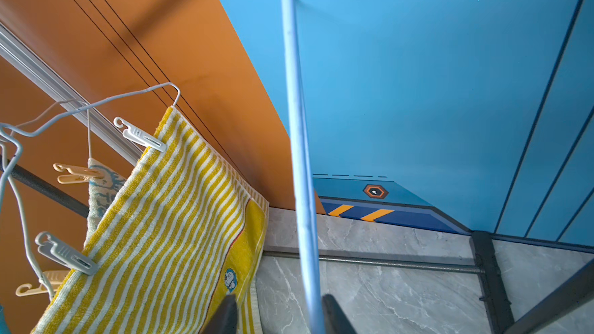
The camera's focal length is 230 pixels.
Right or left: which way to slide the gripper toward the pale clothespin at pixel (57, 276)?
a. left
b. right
a
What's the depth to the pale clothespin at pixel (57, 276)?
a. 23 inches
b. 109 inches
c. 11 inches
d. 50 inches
c
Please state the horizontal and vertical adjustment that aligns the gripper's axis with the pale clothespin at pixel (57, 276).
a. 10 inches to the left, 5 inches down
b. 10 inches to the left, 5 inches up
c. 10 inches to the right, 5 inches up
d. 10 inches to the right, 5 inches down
a
